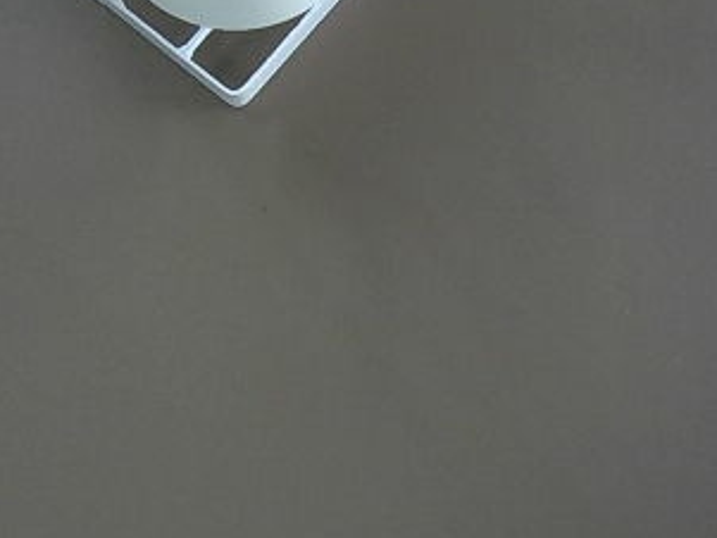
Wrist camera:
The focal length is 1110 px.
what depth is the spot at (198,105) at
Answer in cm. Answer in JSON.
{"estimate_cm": 41.3}

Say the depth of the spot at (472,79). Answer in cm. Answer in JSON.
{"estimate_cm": 41.5}

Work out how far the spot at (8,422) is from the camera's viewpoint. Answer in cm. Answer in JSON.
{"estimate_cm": 39.4}

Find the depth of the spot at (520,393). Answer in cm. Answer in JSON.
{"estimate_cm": 39.5}

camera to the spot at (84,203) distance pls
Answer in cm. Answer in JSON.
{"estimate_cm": 40.7}

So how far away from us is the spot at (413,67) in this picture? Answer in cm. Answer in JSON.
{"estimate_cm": 41.6}

